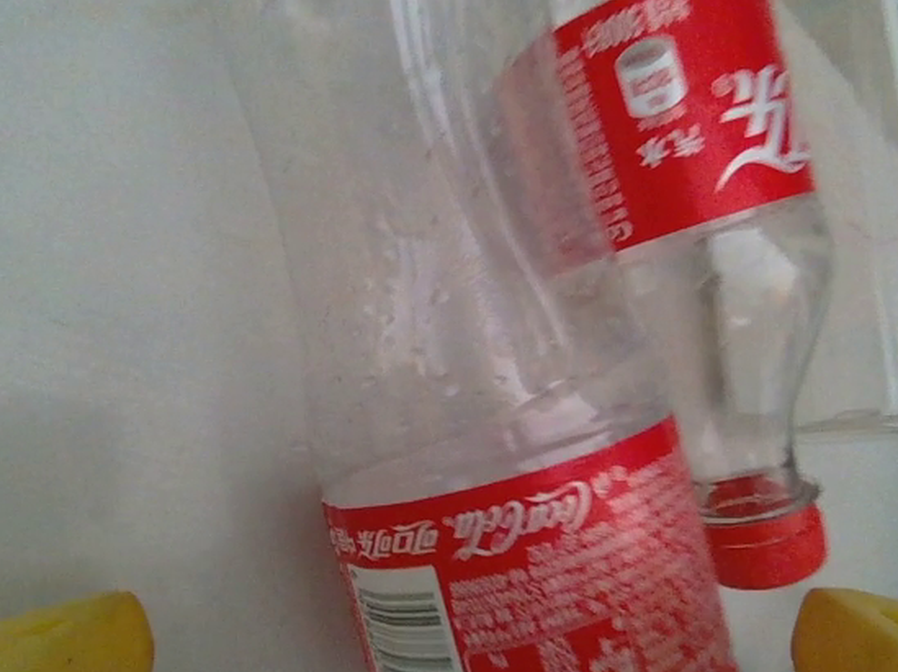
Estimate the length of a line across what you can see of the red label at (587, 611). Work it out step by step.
Physical span ≈ 5.6 cm
Endpoints: (370, 666), (714, 580)
Apparent span = √((714 - 370)² + (666 - 580)²) = 355 px
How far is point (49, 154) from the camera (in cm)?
10.8
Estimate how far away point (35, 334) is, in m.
0.10
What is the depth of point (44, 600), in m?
0.10
